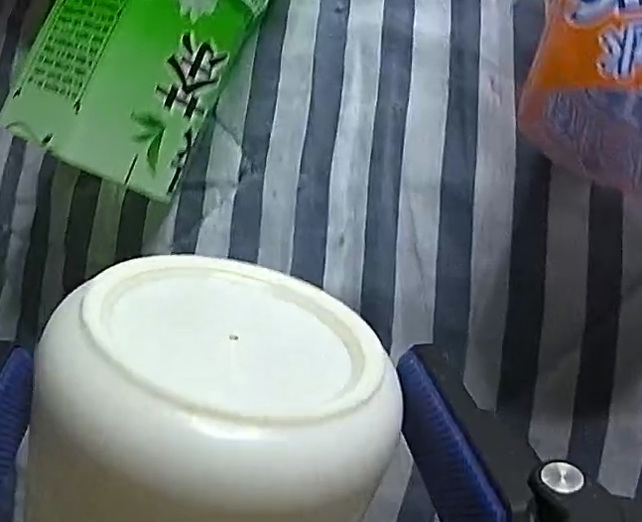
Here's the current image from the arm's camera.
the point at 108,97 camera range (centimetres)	14.9
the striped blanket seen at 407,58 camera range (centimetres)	18.0
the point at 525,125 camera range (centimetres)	14.1
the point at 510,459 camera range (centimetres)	8.8
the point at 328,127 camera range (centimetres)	18.5
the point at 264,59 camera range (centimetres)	19.5
